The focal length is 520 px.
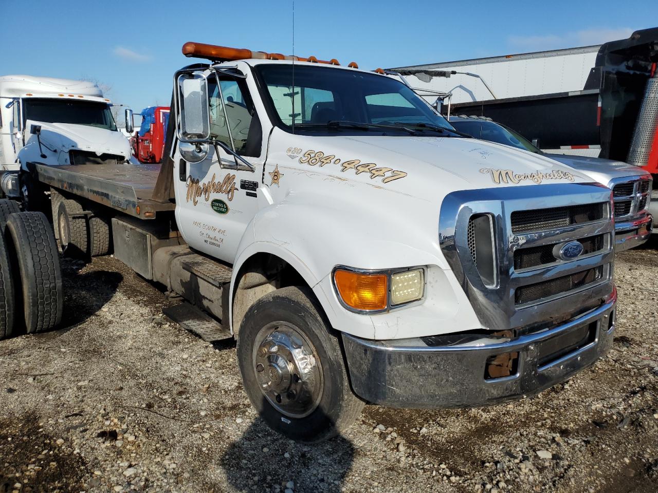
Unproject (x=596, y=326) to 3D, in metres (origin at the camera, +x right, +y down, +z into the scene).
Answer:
(1.48, 0.45, 2.89)

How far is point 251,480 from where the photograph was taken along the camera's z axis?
271 cm

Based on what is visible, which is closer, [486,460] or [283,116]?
[486,460]

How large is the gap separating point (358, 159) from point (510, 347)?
1.27 m

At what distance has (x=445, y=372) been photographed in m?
2.41

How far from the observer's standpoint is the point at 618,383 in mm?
3783

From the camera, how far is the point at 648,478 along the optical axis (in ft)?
9.03

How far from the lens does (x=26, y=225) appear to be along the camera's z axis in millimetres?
4555

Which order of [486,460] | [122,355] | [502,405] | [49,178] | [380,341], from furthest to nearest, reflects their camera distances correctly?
[49,178] > [122,355] > [502,405] > [486,460] > [380,341]

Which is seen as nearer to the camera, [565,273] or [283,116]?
[565,273]

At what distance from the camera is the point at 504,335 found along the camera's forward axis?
2467 millimetres

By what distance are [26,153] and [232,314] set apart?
9.20m

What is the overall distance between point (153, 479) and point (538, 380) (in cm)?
202

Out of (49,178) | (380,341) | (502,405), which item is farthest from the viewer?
(49,178)

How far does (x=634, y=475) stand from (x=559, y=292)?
42.2 inches

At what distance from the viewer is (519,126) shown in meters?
9.82

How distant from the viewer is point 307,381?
9.14ft

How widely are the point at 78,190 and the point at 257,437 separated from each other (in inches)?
168

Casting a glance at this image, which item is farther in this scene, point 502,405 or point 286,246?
point 502,405

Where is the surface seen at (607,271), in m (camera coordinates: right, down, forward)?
(1.60, 0.14, 2.99)

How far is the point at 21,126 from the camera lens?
11.0 metres

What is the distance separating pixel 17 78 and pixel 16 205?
8.06 m

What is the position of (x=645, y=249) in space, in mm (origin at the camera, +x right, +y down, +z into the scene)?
(4992, 53, 8219)
